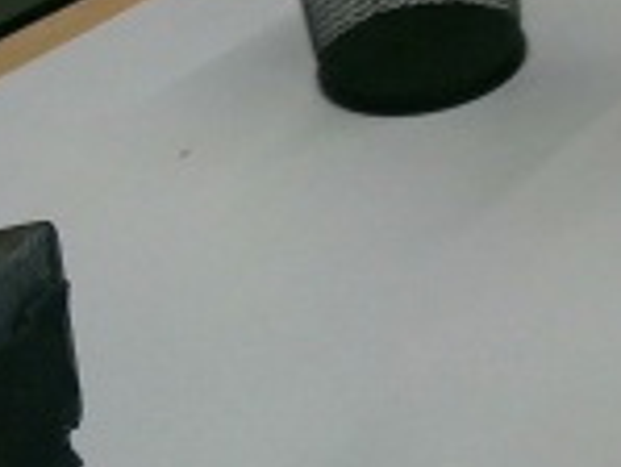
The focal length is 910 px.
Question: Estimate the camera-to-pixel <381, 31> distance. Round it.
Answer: Estimated at 0.32 metres.

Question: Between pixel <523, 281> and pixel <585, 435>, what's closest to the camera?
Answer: It's pixel <585, 435>.

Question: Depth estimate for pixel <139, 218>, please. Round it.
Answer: The camera is 0.32 metres from pixel <139, 218>.

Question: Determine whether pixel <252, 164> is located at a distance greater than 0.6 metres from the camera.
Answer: no

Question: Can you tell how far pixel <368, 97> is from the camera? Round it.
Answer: About 0.34 metres from the camera.

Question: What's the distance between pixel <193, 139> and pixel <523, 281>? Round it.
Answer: ~0.16 metres

